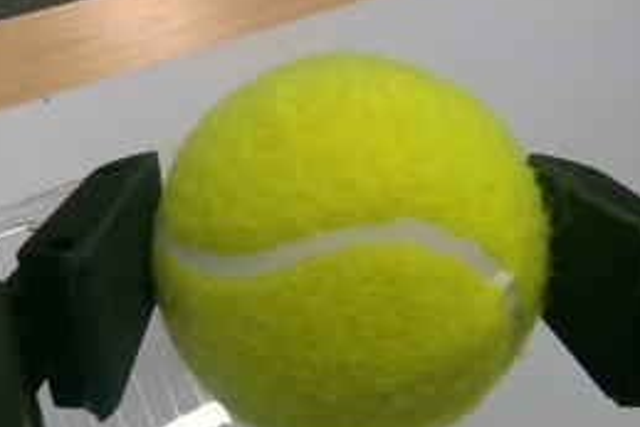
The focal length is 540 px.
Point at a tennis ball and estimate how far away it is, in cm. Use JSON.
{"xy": [352, 230], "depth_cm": 7.9}
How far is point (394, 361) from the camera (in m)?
0.079
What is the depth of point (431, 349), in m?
0.080
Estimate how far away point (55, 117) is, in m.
0.279
